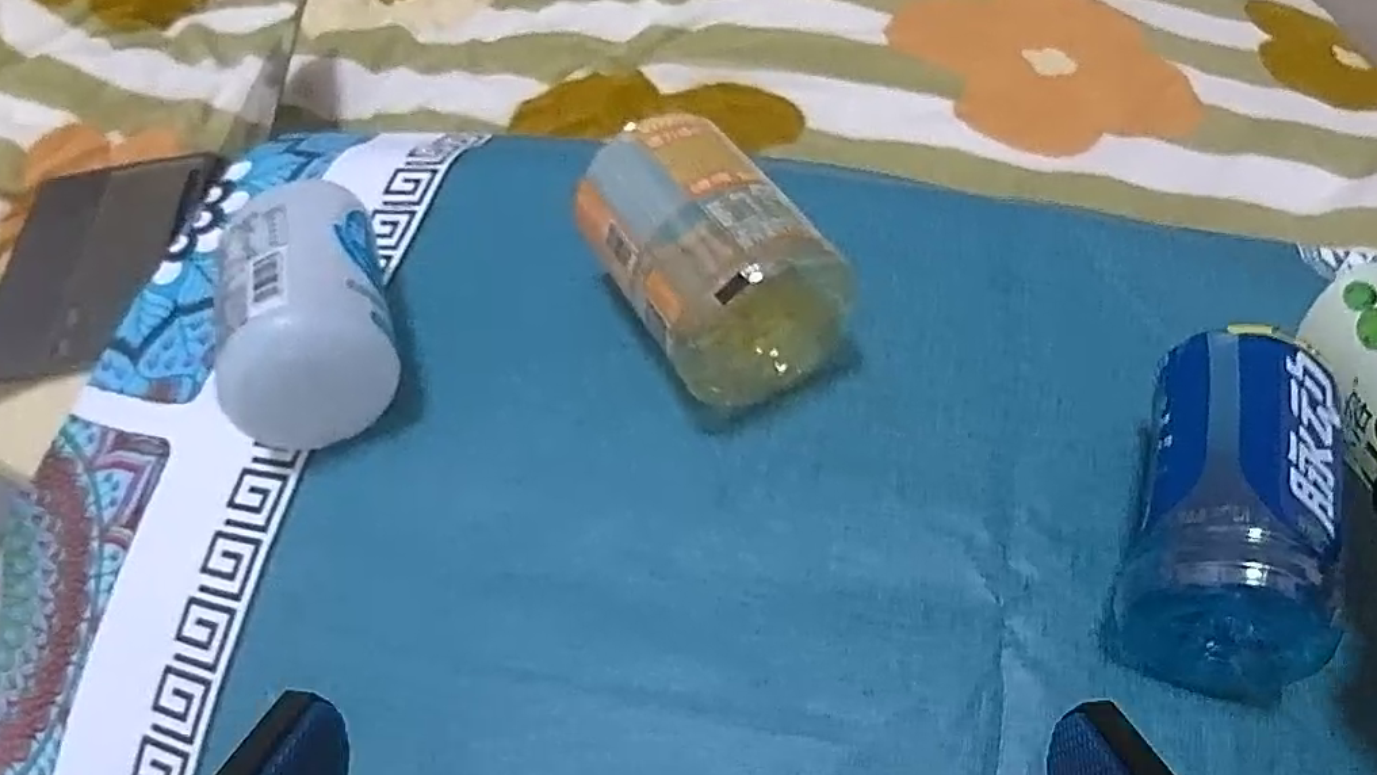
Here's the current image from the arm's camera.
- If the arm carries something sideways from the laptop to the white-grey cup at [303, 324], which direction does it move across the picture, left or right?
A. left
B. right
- B.
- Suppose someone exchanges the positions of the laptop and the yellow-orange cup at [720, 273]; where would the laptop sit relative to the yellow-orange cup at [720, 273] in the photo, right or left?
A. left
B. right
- B.
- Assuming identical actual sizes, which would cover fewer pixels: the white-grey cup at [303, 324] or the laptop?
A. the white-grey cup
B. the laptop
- B.
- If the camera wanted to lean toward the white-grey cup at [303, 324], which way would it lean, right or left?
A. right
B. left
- B.
